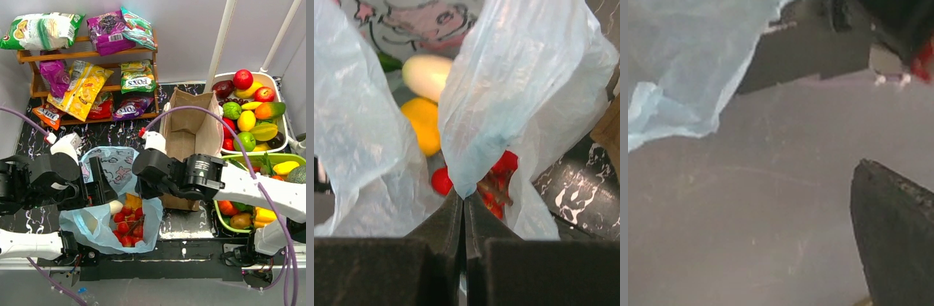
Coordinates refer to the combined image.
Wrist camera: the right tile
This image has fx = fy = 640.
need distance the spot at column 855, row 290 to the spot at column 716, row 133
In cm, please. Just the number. 31.7
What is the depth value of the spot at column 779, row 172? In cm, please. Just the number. 63.5
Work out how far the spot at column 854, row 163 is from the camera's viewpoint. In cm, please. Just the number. 70.1
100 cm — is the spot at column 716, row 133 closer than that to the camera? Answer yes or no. Yes
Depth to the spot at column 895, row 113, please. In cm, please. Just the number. 71.4
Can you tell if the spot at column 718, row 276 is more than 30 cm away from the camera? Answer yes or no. Yes
